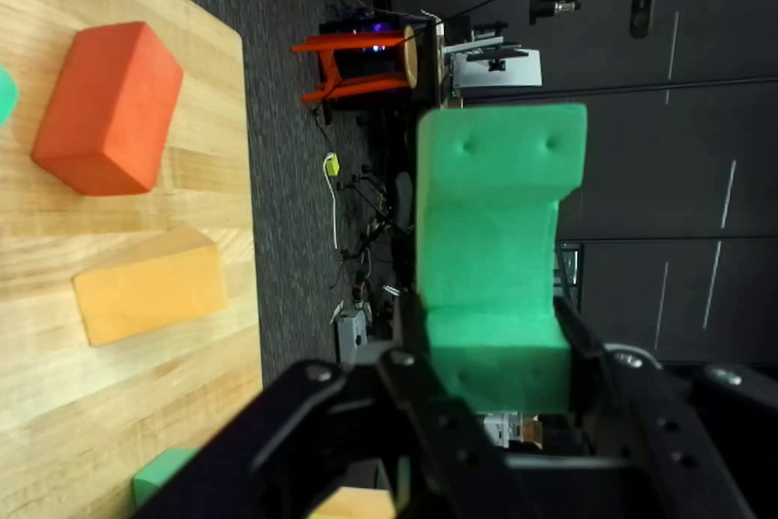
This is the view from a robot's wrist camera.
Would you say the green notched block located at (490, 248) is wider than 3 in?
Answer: nope
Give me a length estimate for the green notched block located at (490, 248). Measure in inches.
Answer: I'd say 3.1 in.
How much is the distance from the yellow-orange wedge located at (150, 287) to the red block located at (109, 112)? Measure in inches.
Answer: 3.4 in or so.
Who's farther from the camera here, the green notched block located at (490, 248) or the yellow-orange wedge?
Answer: The yellow-orange wedge, by depth.
